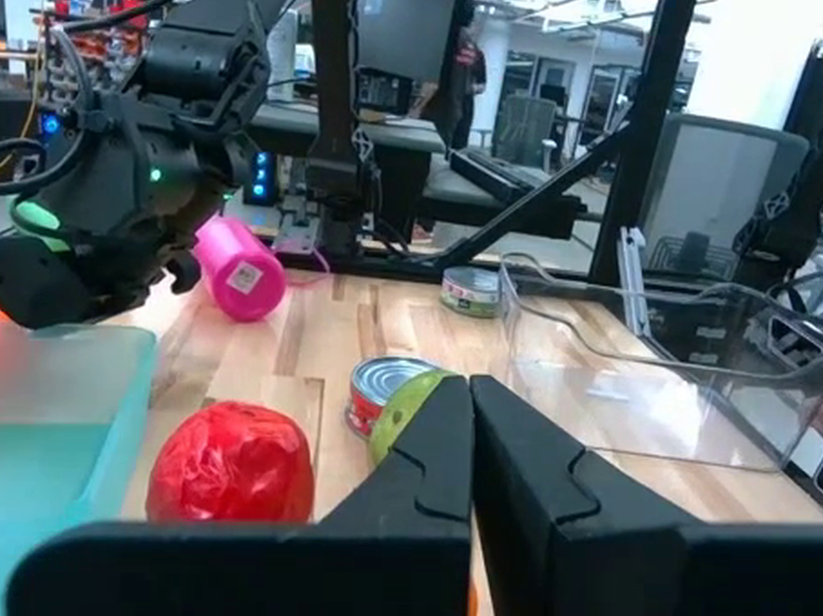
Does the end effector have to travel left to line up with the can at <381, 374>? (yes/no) Yes
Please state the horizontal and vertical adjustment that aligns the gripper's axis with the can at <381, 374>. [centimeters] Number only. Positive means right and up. (-3.8, -15.2)
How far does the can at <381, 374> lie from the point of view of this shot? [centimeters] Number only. 44.5
